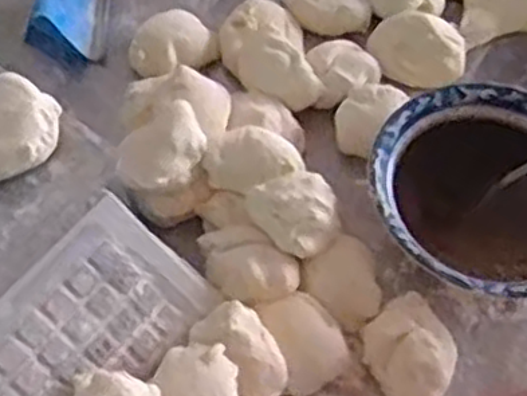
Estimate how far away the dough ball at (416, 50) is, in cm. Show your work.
Endpoints: (366, 48), (466, 48)
Actual size ~ 8.8 cm
Size in pixels = 466 - 366 = 100 px
Focal length ~ 840 px
Distance from the camera = focal length * actual size / size in pixels = 840 * 8.8 / 100 = 73.9 cm
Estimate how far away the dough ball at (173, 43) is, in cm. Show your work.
Endpoints: (128, 50), (218, 50)
Actual size ~ 8.0 cm
Size in pixels = 218 - 128 = 90 px
Distance from the camera = focal length * actual size / size in pixels = 840 * 8.0 / 90 = 74.7 cm
